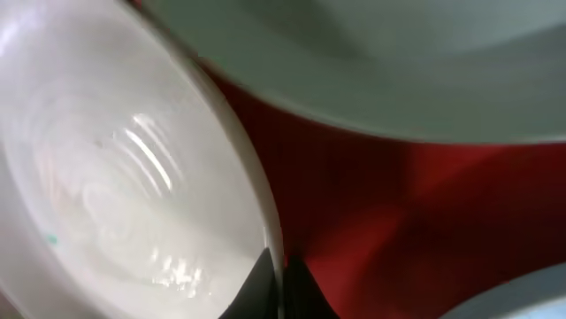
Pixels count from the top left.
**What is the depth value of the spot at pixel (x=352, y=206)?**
3.4 in

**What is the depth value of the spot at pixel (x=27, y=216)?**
5.7 in

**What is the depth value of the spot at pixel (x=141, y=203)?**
4.7 in

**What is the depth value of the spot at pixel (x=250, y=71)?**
3.4 in

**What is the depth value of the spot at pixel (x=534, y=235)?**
2.9 in

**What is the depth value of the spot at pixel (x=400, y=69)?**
2.9 in

